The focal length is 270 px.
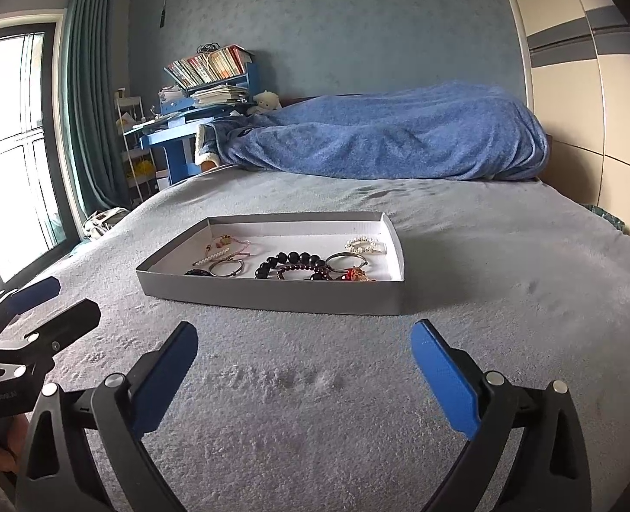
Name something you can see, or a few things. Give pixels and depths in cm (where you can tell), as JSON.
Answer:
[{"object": "shallow grey cardboard tray", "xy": [261, 298], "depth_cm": 24.1}, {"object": "black bead bracelet", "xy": [292, 259]}, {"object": "rolled blue blanket", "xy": [391, 132], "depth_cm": 83.0}, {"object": "pearl clip", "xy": [366, 243], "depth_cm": 36.2}]

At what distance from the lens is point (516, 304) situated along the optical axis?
0.215 meters

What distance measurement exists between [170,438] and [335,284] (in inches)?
6.91

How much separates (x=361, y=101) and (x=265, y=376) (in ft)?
3.740

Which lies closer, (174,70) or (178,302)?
(178,302)

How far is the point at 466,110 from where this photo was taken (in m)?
0.735

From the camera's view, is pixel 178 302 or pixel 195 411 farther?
pixel 178 302

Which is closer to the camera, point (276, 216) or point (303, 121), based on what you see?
point (276, 216)

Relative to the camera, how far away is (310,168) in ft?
2.990

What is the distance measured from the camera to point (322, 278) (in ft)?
0.904

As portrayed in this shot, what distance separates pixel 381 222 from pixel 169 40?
2316mm

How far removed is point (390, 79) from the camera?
1365mm

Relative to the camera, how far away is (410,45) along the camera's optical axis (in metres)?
1.219

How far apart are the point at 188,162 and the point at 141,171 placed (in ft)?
1.420

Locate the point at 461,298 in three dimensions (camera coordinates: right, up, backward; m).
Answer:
(0.149, -0.043, -0.240)

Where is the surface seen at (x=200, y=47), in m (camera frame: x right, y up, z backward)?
(-0.780, 1.459, -1.302)

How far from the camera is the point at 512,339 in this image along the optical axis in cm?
17.7

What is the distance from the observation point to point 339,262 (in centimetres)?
32.3
